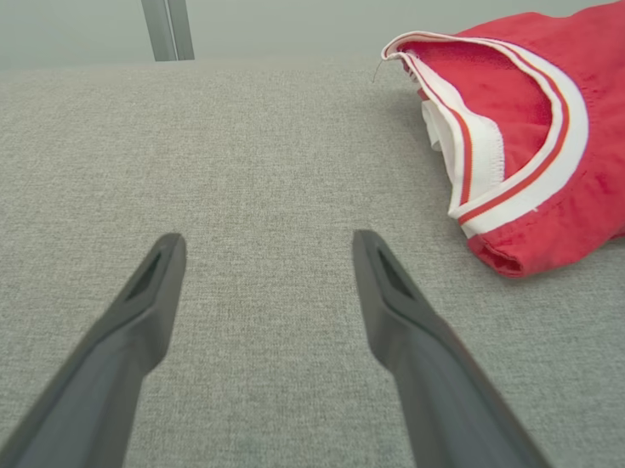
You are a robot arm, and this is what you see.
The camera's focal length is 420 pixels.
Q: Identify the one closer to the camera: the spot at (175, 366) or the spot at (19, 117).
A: The spot at (175, 366).
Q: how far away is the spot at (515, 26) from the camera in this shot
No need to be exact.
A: 280 mm.
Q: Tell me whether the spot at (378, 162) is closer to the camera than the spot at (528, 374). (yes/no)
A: No.
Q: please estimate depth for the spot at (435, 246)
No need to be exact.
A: 220 mm.
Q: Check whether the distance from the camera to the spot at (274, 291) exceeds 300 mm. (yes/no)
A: No.
